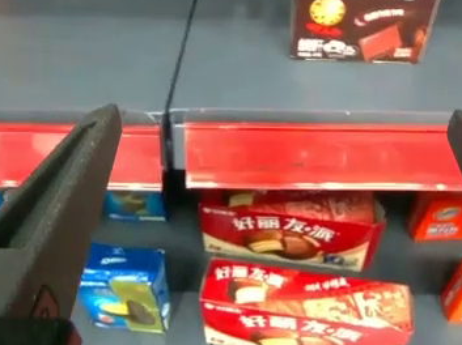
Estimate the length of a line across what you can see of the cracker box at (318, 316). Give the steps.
Real size ~ 21.8 cm
Edges: (201, 299), (412, 330)
Apparent size = sqrt((412 - 201)**2 + (330 - 299)**2) = 213 px
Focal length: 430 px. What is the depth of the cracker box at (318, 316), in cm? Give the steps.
Depth = focal length * real size / apparent size = 430 * 21.8 / 213 = 44.0 cm
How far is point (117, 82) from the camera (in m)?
0.280
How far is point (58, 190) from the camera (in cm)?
9.1
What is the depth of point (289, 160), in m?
0.271
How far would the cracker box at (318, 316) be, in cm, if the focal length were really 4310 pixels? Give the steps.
Depth = focal length * real size / apparent size = 4310 * 21.8 / 213 = 441.1 cm
